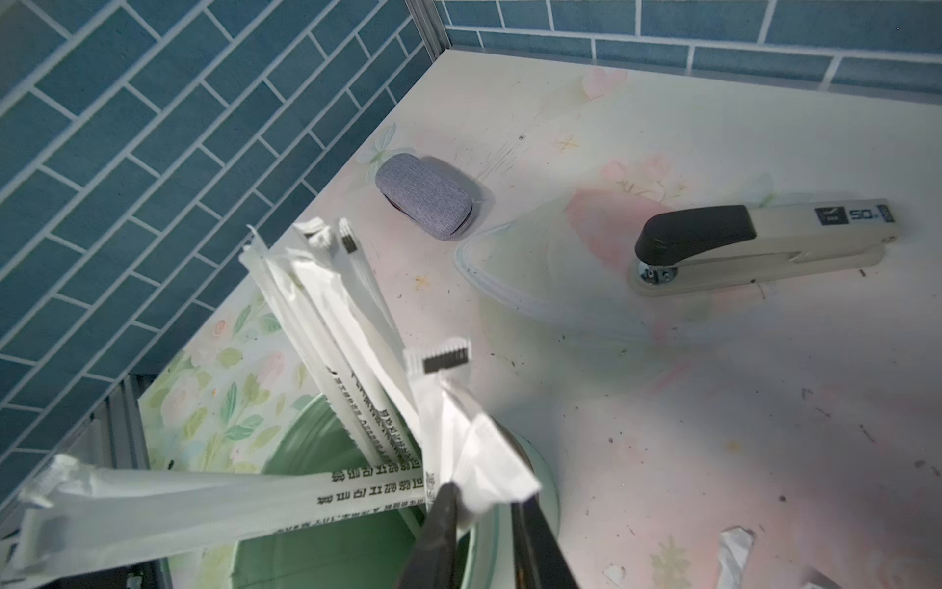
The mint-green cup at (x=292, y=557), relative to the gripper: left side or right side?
Easy: left.
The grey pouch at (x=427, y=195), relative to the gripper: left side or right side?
Easy: left.
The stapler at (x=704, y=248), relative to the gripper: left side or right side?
Easy: right.
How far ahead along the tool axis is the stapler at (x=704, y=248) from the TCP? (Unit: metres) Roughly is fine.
Close to 0.15 metres.
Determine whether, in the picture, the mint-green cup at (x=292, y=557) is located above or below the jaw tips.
The mint-green cup at (x=292, y=557) appears below the jaw tips in the picture.
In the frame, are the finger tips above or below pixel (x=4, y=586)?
In the frame, the finger tips are above pixel (x=4, y=586).
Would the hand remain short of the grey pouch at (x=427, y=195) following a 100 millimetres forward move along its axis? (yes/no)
yes
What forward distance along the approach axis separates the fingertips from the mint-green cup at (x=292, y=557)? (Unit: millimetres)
22 millimetres or so.
